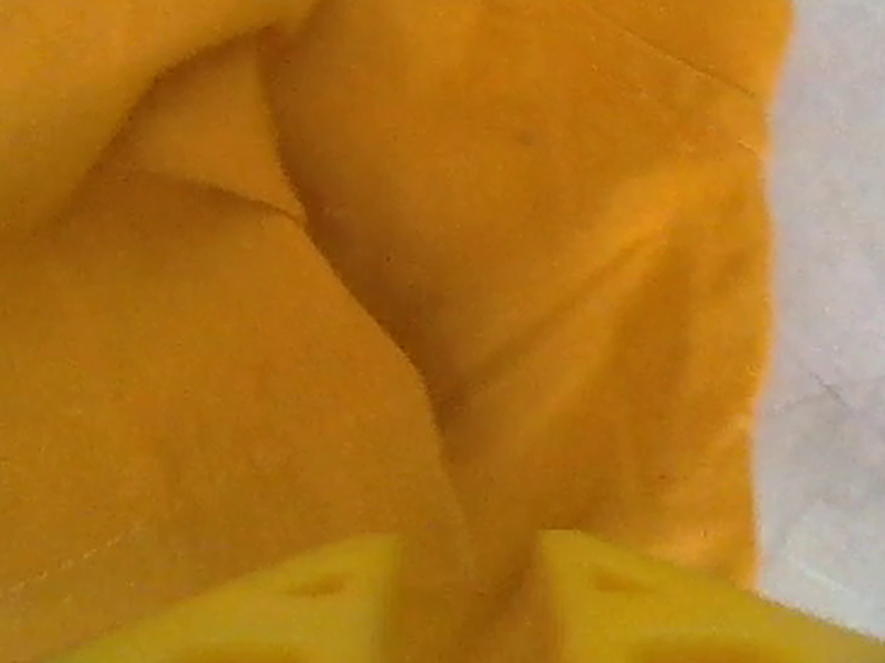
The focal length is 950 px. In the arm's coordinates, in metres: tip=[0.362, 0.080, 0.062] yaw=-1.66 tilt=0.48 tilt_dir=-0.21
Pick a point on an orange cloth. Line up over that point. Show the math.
Orange cloth: pixel (226, 158)
Going straight down, the gripper lands at: (450, 481)
Error right in the picture ≈ -0.030 m
Error up in the picture ≈ 0.045 m
Picture right, in the arm's axes = (cos(yaw), sin(yaw)) = (cos(-1.66), sin(-1.66)) = (-0.089, -0.996)
Picture up, in the arm's axes = (-sin(yaw), cos(yaw)) = (0.996, -0.089)
Move = error right · picture right + error up · picture up = -0.030 · (-0.089, -0.996) + 0.045 · (0.996, -0.089) = (0.047, 0.026) m
Target = tip + move = (0.362, 0.080) + (0.047, 0.026) = (0.409, 0.106) m
Distance to move = √(0.047² + 0.026²) = 0.054 m
Already lined up (within 0.02 m)? 0.054 ≥ 0.02, so no
